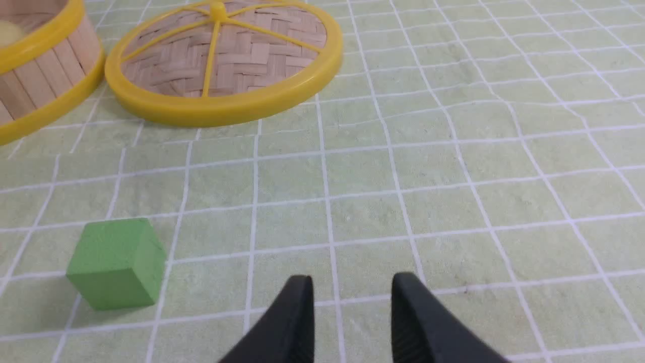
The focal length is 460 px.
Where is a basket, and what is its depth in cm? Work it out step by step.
Location: (224, 61)
Edge pixels: (105, 70), (341, 56)
Size in pixels = √((341 - 105)² + (70 - 56)²) = 236 px
True size ≈ 19.3 cm
Depth = focal length · true size / size in pixels = 460 · 19.3 / 236 = 37.6 cm
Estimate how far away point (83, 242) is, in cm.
23.0
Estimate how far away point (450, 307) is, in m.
0.221
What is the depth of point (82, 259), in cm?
22.2
